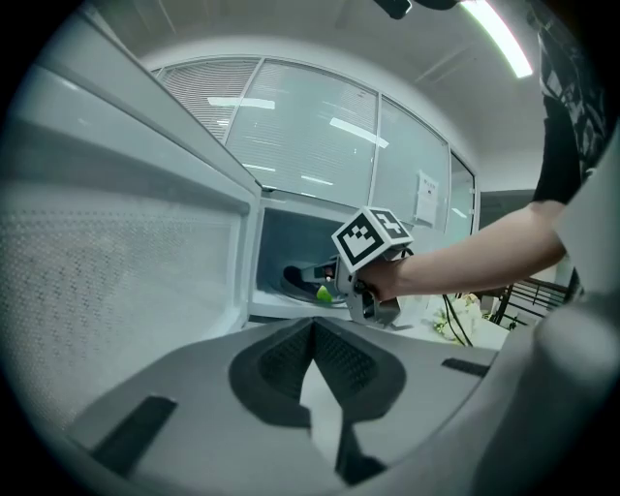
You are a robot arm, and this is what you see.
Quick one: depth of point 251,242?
approx. 218 mm

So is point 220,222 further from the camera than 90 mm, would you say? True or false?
true

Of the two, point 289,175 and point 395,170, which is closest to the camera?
point 289,175

